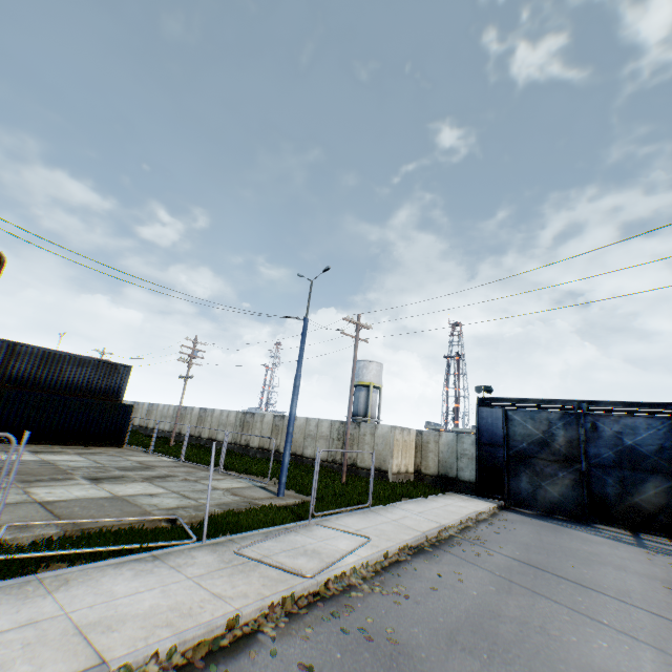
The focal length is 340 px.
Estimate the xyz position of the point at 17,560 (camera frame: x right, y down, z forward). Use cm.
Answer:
(-575, 404, 606)

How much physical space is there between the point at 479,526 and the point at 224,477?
11799 mm

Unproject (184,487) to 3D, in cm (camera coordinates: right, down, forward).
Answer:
(-599, 599, 1327)

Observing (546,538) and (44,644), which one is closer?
(44,644)

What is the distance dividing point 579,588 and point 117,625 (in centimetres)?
992

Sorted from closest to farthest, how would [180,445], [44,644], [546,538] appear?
1. [44,644]
2. [546,538]
3. [180,445]

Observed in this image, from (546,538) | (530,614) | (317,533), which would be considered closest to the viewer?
(530,614)

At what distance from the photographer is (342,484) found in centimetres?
1738

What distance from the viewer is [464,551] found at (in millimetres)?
10055

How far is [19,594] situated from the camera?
4875mm

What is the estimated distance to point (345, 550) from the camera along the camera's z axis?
328 inches

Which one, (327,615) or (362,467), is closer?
(327,615)

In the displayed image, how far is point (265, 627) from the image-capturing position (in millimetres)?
5145

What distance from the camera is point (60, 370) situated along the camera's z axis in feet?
76.2

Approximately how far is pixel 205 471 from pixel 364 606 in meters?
13.8

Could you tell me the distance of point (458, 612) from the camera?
20.7ft

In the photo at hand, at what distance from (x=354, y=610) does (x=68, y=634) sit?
4.21 metres

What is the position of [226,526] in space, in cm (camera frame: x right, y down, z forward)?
(-305, 529, 933)

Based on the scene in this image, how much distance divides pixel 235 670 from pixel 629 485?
20.8 metres

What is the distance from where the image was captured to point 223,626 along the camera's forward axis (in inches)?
191

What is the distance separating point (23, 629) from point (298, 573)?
4.11 m

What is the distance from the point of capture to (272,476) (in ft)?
60.0

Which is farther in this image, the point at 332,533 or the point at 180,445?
the point at 180,445
